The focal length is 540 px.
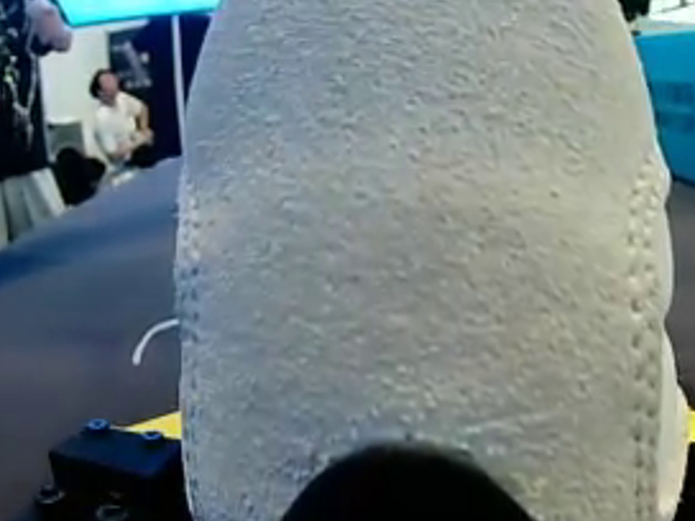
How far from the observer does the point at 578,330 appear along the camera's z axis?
51mm

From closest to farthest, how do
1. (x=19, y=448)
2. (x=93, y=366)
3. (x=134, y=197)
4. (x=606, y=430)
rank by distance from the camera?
(x=606, y=430) < (x=19, y=448) < (x=93, y=366) < (x=134, y=197)

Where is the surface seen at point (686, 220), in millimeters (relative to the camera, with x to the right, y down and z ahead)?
(232, -23, 318)

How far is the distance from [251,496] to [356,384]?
19 millimetres

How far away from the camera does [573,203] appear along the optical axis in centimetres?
5.3

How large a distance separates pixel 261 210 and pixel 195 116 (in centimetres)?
1.7

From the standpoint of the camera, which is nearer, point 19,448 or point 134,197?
point 19,448

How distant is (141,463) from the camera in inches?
3.18

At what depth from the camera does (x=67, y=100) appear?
3.535m

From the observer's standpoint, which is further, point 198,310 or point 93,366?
point 93,366

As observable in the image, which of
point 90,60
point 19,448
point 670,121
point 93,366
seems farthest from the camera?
point 90,60

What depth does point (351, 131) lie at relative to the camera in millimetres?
57

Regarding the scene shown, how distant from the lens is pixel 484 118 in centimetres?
5.4

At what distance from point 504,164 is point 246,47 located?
0.112 feet

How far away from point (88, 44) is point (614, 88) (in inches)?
175.31

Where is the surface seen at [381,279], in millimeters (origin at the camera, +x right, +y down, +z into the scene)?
(3, 2, 54)

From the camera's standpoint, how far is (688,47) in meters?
0.369

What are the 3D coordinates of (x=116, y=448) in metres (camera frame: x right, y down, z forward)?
(-0.042, 0.033, 0.085)

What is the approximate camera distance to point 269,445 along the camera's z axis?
5.6 cm

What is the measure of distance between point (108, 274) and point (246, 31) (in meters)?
0.317

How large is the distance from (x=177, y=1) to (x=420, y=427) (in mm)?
1963

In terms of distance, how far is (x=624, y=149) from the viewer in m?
0.055

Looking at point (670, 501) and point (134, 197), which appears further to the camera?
point (134, 197)
